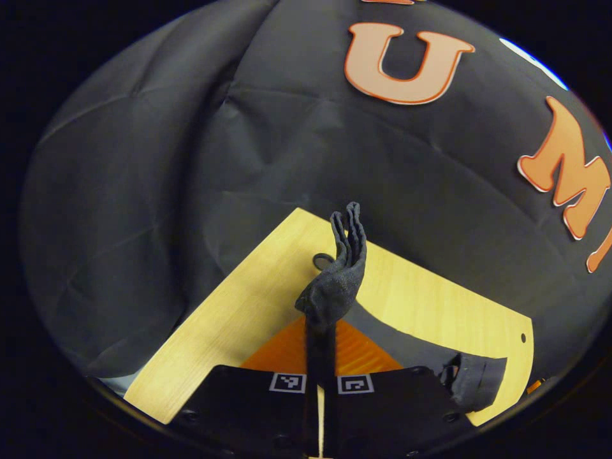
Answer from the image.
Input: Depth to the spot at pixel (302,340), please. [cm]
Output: 10.3 cm
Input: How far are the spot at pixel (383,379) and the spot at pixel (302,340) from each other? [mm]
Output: 56 mm
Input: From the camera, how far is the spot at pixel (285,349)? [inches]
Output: 3.7 in
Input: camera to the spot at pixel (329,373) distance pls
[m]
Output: 0.072 m
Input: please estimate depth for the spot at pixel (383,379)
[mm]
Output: 58 mm
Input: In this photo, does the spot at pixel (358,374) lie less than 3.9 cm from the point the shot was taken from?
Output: no
